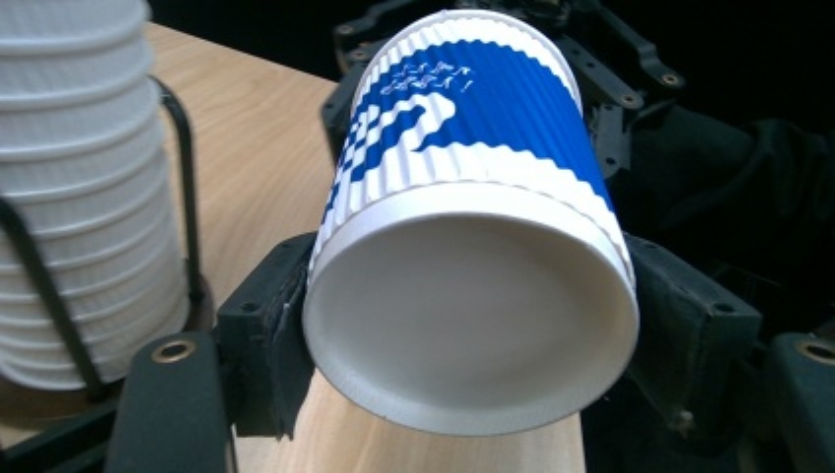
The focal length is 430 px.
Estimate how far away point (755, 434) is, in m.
0.064
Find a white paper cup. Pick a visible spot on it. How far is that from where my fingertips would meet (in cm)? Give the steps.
Where the fingertips would meet: at (454, 265), depth ≈ 11.4 cm
White paper cup: at (471, 308), depth ≈ 7.2 cm
Forward = object depth - fingertip depth = 7.2 - 11.4 = -4.2 cm
Right of the fingertips ≈ -0.1 cm
Down from the fingertips ≈ 0.5 cm
Straight-line distance = √(forward² + right² + down²) = √((-4.2)² + (-0.1)² + 0.5²) = 4.2 cm
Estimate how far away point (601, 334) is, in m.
0.072
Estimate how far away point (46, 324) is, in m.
0.158
